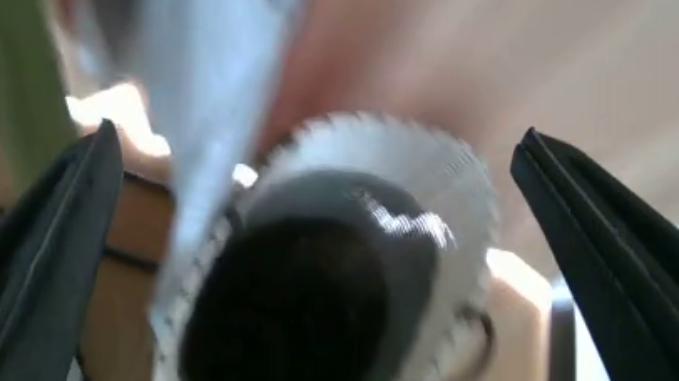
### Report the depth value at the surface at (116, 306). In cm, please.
92.5

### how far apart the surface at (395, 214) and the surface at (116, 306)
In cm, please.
51.1

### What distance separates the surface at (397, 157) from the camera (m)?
0.887

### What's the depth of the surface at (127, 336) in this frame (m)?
0.917

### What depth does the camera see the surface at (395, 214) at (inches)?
37.0

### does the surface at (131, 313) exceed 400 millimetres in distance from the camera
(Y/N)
Y

